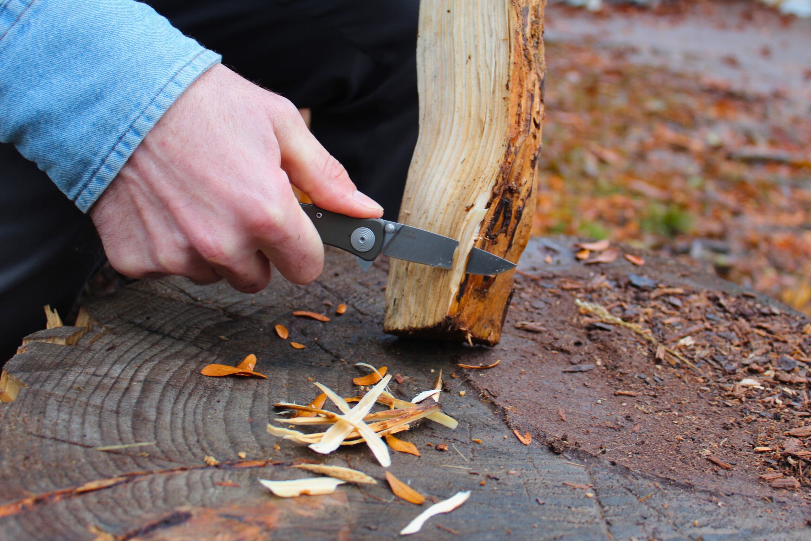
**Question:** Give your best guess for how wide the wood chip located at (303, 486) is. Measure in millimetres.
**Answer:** 6mm

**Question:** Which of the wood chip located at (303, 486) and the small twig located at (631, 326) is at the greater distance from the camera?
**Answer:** the small twig

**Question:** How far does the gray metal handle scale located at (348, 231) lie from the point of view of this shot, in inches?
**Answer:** 15.9in

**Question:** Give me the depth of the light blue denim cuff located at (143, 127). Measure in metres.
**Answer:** 0.354m

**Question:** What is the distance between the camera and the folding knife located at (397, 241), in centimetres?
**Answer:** 40.4cm

